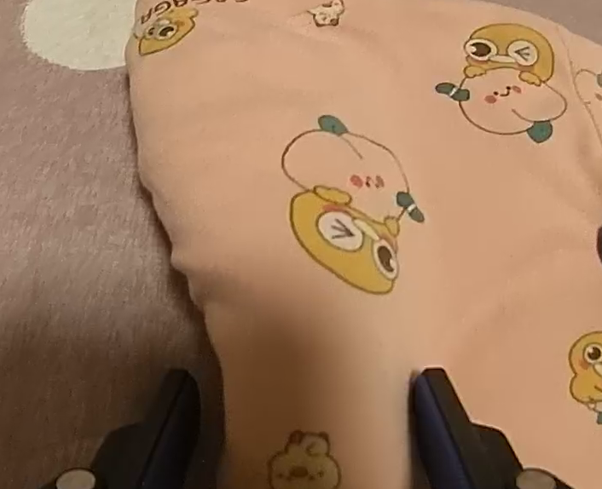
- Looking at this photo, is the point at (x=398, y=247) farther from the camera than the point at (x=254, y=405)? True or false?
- True.
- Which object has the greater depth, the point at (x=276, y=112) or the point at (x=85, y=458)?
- The point at (x=276, y=112).
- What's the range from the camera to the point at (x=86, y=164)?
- Roughly 14.7 centimetres.
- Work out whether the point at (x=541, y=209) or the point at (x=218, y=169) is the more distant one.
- The point at (x=541, y=209).
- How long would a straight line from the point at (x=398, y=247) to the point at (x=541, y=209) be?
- Roughly 5.7 centimetres.
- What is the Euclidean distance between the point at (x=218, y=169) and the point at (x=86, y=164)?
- Roughly 5.1 centimetres.
